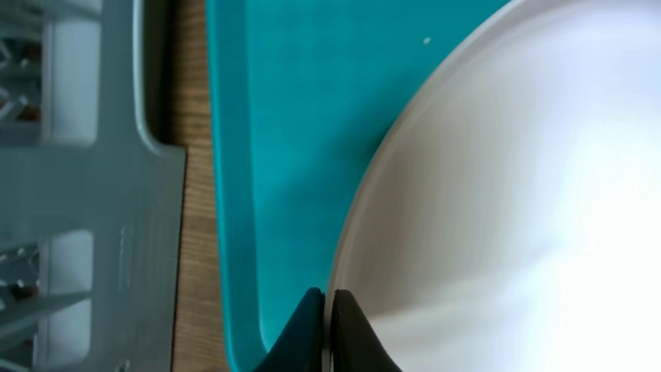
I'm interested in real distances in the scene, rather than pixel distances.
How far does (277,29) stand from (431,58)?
0.078m

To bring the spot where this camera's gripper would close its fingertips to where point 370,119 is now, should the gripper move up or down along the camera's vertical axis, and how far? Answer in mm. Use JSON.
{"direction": "up", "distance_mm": 67}

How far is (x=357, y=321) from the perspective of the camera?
73 millimetres

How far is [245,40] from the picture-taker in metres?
0.174

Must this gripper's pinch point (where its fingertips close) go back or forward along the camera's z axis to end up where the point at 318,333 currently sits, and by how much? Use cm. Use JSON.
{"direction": "back", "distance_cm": 2.4}

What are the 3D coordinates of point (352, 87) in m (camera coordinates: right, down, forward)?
(0.012, -0.048, 0.165)

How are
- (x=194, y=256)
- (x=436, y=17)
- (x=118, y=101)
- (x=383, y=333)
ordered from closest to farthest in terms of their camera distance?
(x=383, y=333), (x=436, y=17), (x=118, y=101), (x=194, y=256)

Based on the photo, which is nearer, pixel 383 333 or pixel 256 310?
pixel 383 333

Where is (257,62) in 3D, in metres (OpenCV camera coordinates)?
(-0.036, -0.064, 0.175)

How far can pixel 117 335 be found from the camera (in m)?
0.195

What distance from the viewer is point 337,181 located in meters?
0.170

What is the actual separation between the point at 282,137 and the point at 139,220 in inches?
3.71

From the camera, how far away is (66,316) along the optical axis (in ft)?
0.624

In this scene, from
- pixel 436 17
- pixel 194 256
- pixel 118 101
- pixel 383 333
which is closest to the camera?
pixel 383 333

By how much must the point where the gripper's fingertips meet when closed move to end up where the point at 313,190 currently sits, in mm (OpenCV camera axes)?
(-7, -32, 79)

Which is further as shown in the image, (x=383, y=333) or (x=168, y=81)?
(x=168, y=81)

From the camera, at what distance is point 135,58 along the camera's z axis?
17.2 centimetres

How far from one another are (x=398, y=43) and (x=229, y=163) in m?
0.102

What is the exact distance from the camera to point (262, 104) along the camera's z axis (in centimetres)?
17.6

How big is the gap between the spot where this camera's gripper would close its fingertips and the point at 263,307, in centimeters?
10.3

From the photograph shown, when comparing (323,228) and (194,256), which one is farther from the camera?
(194,256)

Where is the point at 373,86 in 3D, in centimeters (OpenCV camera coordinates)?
(2.2, -4.8, 16.2)

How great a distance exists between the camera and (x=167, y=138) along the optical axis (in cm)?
19.2

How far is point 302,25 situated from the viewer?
0.550ft

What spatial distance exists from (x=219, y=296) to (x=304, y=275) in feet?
0.179

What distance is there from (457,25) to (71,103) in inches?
7.74
